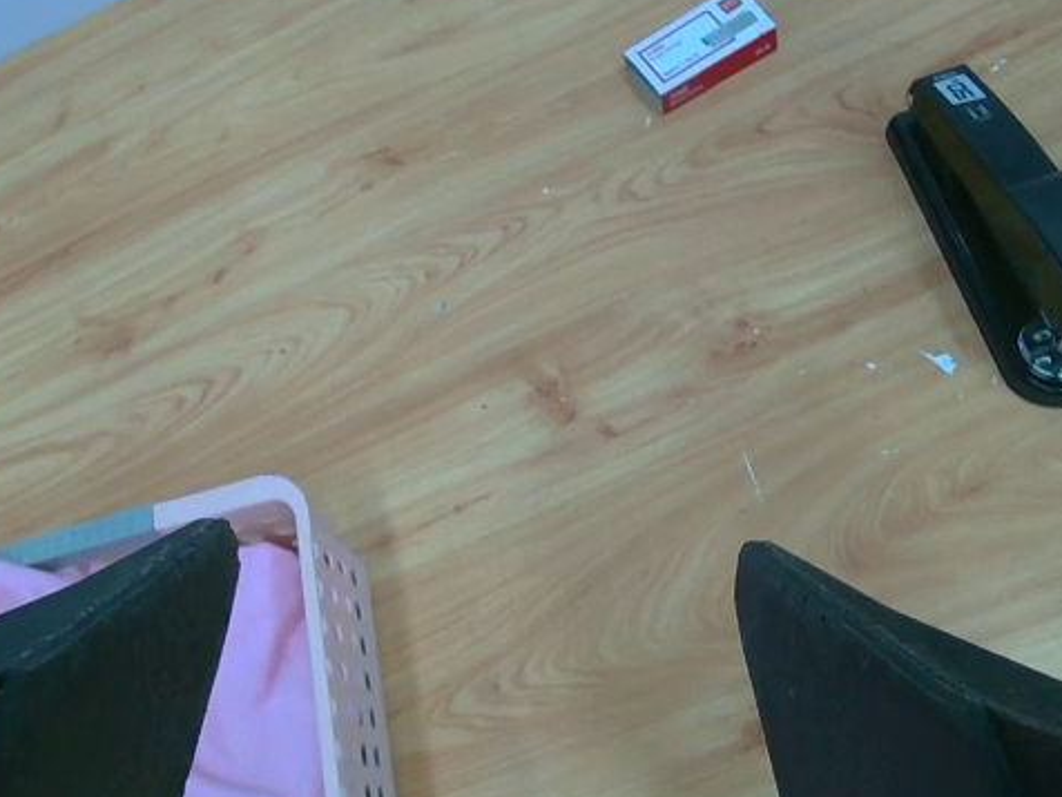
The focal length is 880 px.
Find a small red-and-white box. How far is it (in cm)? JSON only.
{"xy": [726, 34], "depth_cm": 44.0}
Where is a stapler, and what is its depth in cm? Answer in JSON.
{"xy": [1054, 280], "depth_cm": 31.3}
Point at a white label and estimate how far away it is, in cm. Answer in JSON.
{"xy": [958, 90], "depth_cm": 36.9}
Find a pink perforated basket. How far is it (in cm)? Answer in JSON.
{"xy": [264, 507], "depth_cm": 33.6}
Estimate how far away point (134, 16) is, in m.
0.594
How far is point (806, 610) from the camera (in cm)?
11.4
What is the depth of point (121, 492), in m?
0.454
